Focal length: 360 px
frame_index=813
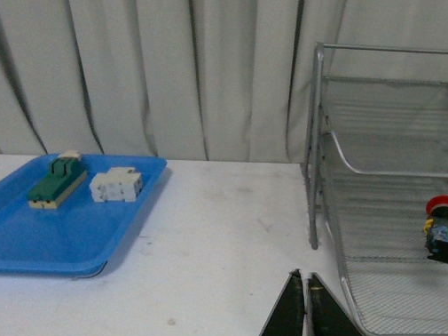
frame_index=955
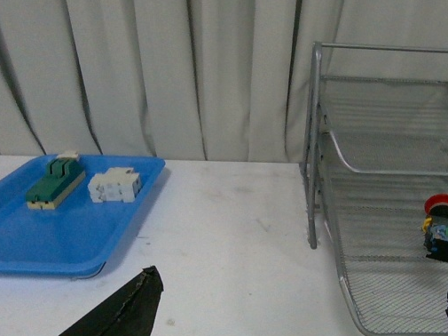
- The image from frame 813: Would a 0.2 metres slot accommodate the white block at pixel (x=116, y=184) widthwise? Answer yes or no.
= Yes
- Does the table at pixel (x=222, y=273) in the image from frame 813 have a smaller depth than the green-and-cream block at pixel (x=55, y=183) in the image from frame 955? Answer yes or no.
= Yes
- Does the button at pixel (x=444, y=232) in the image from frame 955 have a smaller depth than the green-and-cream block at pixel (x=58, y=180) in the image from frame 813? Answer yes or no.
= Yes
